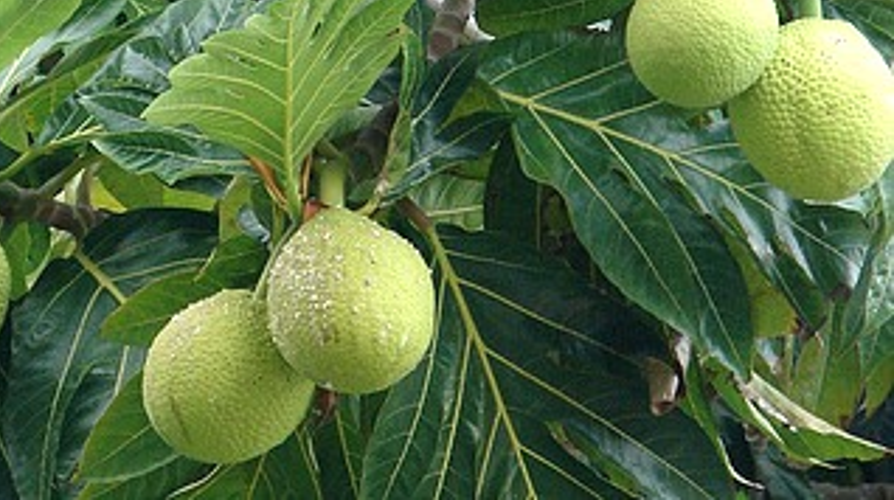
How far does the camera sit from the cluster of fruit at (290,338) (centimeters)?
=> 309.6 cm
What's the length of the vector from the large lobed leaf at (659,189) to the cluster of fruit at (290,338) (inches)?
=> 19.6 in
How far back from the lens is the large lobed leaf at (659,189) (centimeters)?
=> 344.3 cm
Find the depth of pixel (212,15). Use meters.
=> 3.702 m
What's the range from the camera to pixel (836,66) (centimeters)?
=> 315.4 cm
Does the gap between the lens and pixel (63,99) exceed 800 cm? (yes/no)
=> no
